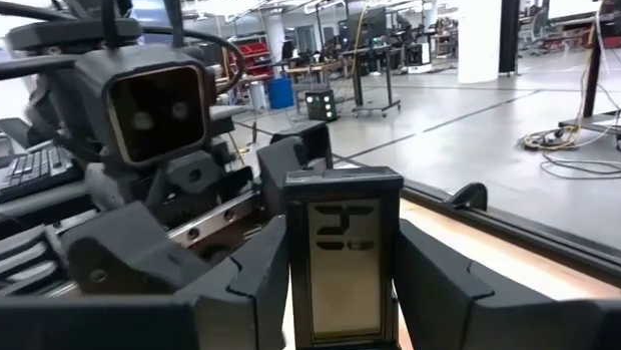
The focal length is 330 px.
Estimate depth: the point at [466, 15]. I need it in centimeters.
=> About 528.7 centimeters
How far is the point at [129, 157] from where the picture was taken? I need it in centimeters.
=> About 14.8 centimeters
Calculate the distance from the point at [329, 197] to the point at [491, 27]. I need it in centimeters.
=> About 646.9 centimeters
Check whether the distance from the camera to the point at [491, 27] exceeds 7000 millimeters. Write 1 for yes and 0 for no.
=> 0
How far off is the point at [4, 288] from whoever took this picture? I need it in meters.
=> About 0.119 meters
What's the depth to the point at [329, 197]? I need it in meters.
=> About 0.096 meters
